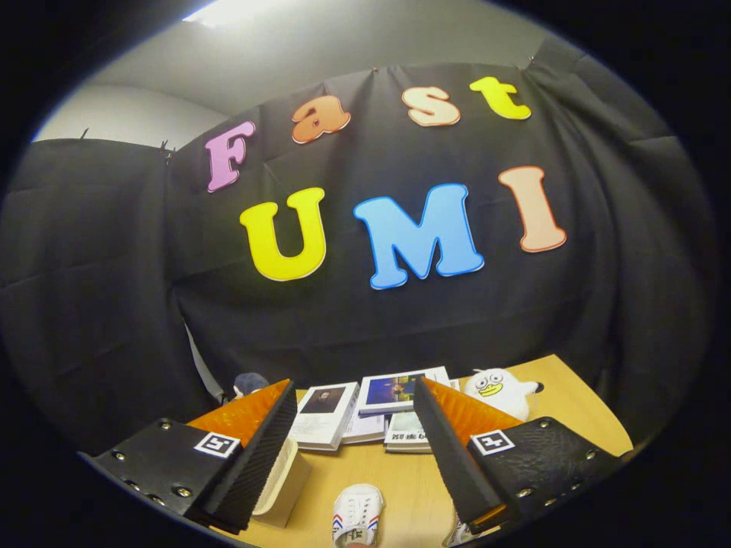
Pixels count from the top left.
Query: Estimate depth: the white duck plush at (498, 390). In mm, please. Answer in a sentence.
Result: It's about 397 mm away.
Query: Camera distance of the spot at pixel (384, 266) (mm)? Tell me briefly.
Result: 754 mm or so.
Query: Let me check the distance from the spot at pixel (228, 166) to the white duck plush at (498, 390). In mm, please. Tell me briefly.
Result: Roughly 1271 mm in a straight line.
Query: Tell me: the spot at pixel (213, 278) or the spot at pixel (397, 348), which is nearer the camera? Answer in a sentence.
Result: That would be the spot at pixel (397, 348).
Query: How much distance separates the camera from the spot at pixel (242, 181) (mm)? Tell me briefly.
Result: About 862 mm.
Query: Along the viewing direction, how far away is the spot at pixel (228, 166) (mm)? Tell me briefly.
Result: Approximately 876 mm.
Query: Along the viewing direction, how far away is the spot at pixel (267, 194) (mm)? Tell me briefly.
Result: Depth: 837 mm.
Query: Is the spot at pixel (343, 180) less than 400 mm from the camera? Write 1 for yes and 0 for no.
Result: 0
